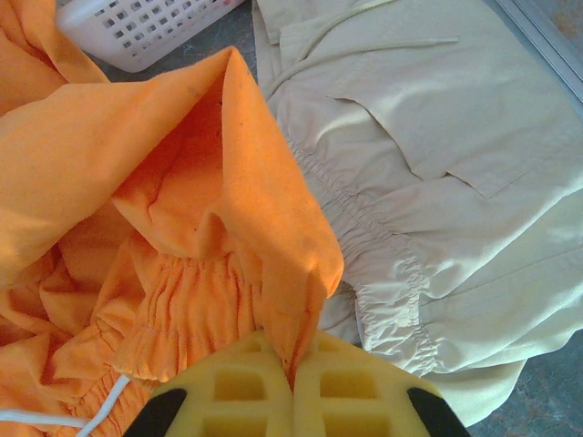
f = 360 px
1. How much distance lies between pixel (x=250, y=339) and pixel (x=463, y=350), point to point? Report lengths in mm. A rough figure will do.
162 millimetres
2. How far is pixel (x=424, y=237) from where the picture was taken? Report lengths in mm. A rough figure will do.
205 millimetres
3. If you measured straight from pixel (x=564, y=239) to pixel (x=564, y=379) with a ruler, what would you get? Report lengths in mm. A rough figure will do.
100 millimetres
4. How much distance separates the camera from pixel (x=408, y=274)? Report lengths in mm. A rough figure will do.
192 millimetres
5. Hey, which is nearer the camera, pixel (x=250, y=339) or pixel (x=564, y=379)?
pixel (x=250, y=339)
6. distance camera pixel (x=463, y=350)
Report lengths in mm. A rough figure will do.
199 millimetres
